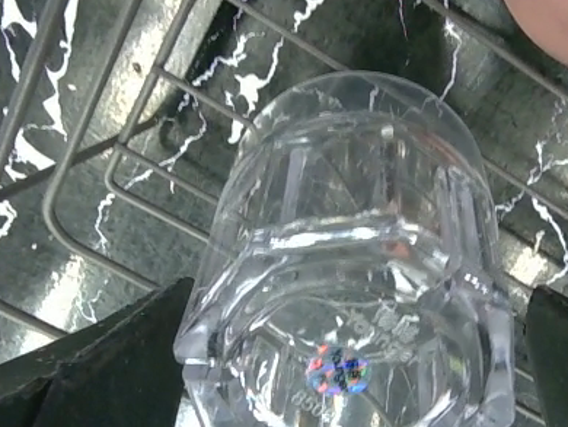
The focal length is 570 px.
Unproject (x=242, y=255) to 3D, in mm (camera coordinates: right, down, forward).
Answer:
(-8, 8, 110)

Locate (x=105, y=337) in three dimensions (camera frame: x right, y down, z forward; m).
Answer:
(-0.032, 0.023, 0.109)

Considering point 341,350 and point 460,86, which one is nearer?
point 341,350

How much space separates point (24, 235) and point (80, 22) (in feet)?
0.304

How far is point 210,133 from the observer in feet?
0.699

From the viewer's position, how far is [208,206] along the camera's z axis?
0.227 metres

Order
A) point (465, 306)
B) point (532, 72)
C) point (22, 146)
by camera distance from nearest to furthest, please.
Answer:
point (465, 306)
point (532, 72)
point (22, 146)

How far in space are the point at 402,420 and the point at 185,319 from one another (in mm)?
48

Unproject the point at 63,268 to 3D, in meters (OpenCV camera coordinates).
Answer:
(-0.091, 0.023, 0.251)

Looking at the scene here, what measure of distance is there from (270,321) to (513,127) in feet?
0.417

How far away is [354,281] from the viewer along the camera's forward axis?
10.4cm

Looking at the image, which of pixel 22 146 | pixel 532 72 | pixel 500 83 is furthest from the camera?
pixel 22 146

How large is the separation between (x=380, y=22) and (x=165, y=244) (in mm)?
120

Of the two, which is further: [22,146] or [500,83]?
[22,146]

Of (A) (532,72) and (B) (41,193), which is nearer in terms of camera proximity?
(A) (532,72)

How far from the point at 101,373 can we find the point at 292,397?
0.121ft

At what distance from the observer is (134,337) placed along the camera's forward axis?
0.376ft

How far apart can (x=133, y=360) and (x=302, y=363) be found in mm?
32

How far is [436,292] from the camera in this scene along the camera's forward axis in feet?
0.338

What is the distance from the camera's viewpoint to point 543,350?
0.414 feet

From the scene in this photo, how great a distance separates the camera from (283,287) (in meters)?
0.106

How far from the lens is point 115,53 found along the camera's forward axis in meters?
0.184

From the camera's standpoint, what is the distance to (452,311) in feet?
0.342
